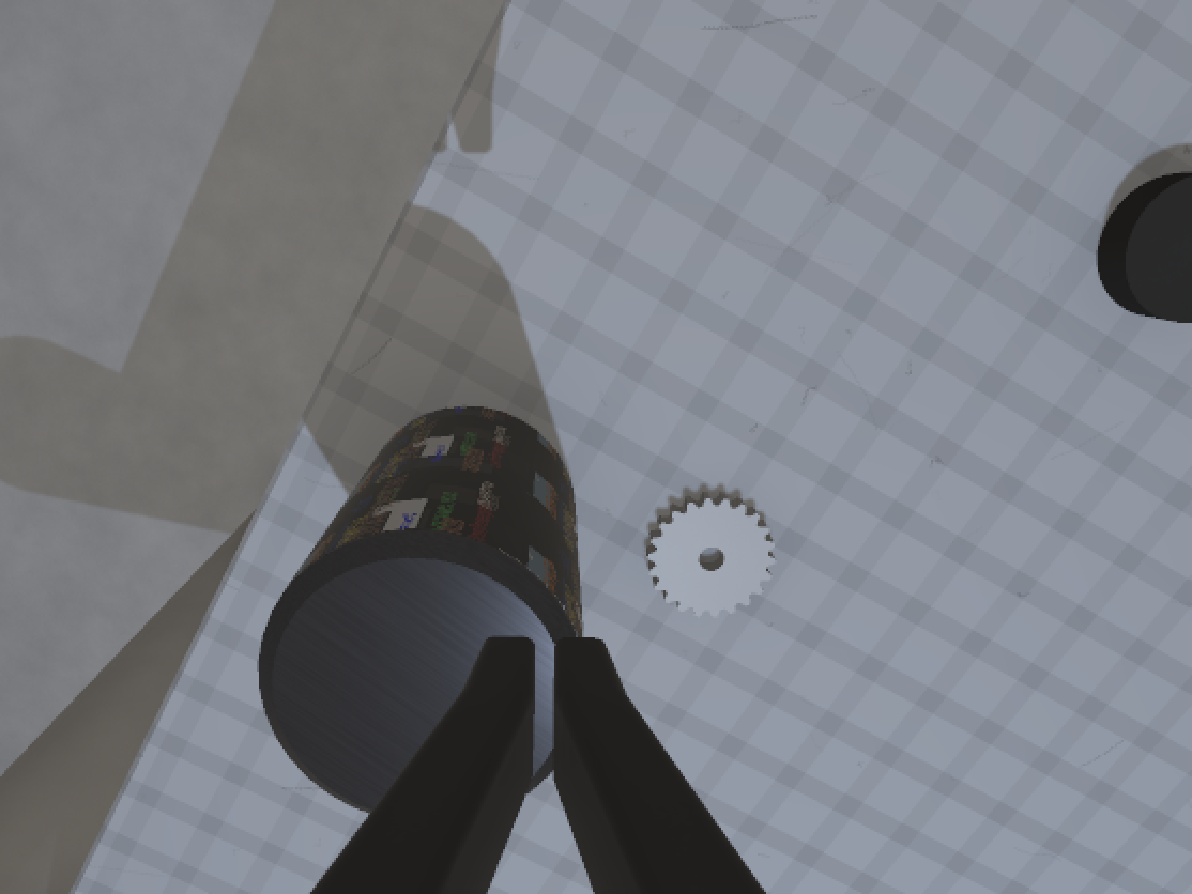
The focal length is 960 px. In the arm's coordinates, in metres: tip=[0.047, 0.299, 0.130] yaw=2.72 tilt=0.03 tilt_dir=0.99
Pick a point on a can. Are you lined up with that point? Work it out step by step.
Can: pixel (422, 597)
Spot straight below the gripper: (550, 423)
Gap right in the picture ≈ -0.024 m
Gap up in the picture ≈ -0.006 m
Picture right, in the arm's axes = (cos(yaw), sin(yaw)) = (cos(2.72), sin(2.72)) = (-0.912, 0.409)
Picture up, in the arm's axes = (-sin(yaw), cos(yaw)) = (-0.409, -0.912)
Move = gap right · picture right + gap up · picture up = -0.024 · (-0.912, 0.409) + (-0.006) · (-0.409, -0.912) = (0.024, -0.004) m
Goal = tip + move = (0.047, 0.299) + (0.024, -0.004) = (0.071, 0.295) m
Length of the move = √(0.024² + (-0.004)²) = 0.024 m
Lined up (within 0.02 m)? 0.024 ≥ 0.02, so no
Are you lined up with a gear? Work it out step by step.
Gear: pixel (700, 533)
Spot straight below the gripper: (550, 423)
Gap right in the picture ≈ 0.047 m
Gap up in the picture ≈ -0.033 m
Picture right, in the arm's axes = (cos(yaw), sin(yaw)) = (cos(2.72), sin(2.72)) = (-0.912, 0.409)
Picture up, in the arm's axes = (-sin(yaw), cos(yaw)) = (-0.409, -0.912)
Move = gap right · picture right + gap up · picture up = 0.047 · (-0.912, 0.409) + (-0.033) · (-0.409, -0.912) = (-0.029, 0.049) m
Goal = tip + move = (0.047, 0.299) + (-0.029, 0.049) = (0.018, 0.348) m
Length of the move = √((-0.029)² + 0.049²) = 0.057 m
Lined up (within 0.02 m)? 0.057 ≥ 0.02, so no
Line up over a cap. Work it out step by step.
Cap: pixel (1163, 249)
Spot straight below the gripper: (550, 423)
Gap right in the picture ≈ 0.165 m
Gap up in the picture ≈ 0.054 m
Picture right, in the arm's axes = (cos(yaw), sin(yaw)) = (cos(2.72), sin(2.72)) = (-0.912, 0.409)
Picture up, in the arm's axes = (-sin(yaw), cos(yaw)) = (-0.409, -0.912)
Move = gap right · picture right + gap up · picture up = 0.165 · (-0.912, 0.409) + 0.054 · (-0.409, -0.912) = (-0.173, 0.018) m
Goal = tip + move = (0.047, 0.299) + (-0.173, 0.018) = (-0.126, 0.317) m
Length of the move = √((-0.173)² + 0.018²) = 0.174 m
Lined up to begin with (within 0.02 m)? 0.174 ≥ 0.02, so no
